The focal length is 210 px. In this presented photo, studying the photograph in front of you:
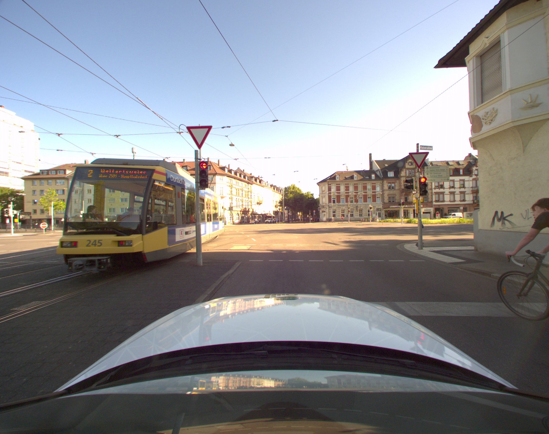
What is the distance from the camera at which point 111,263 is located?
5182mm

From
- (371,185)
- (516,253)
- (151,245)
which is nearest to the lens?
(516,253)

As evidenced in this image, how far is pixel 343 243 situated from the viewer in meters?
11.3

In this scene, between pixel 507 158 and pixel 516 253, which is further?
pixel 507 158

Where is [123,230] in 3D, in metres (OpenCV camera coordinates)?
(-3.72, 0.35, 4.94)

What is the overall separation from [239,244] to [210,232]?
2.03 metres

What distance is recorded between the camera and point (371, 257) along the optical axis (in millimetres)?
7430

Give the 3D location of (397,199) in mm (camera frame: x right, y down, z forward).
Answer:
(33140, -4408, 57169)

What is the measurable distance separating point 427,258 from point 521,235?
4.81m

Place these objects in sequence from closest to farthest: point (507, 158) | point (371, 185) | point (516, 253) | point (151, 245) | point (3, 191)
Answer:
point (516, 253)
point (151, 245)
point (507, 158)
point (371, 185)
point (3, 191)

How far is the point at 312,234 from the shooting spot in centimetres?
1677

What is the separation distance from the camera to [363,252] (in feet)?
27.8

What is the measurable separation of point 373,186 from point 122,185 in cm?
5972

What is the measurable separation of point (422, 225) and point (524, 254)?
2554 cm

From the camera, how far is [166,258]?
5.99 meters

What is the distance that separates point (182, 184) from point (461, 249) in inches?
430

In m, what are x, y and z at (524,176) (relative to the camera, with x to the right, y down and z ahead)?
(7.32, -1.16, 6.10)

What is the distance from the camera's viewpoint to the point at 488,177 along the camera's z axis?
718 centimetres

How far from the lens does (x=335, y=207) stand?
57428 millimetres

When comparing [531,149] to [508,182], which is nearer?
[531,149]

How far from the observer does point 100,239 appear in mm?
4608

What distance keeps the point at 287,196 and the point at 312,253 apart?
6054cm

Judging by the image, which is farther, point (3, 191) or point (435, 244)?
point (3, 191)
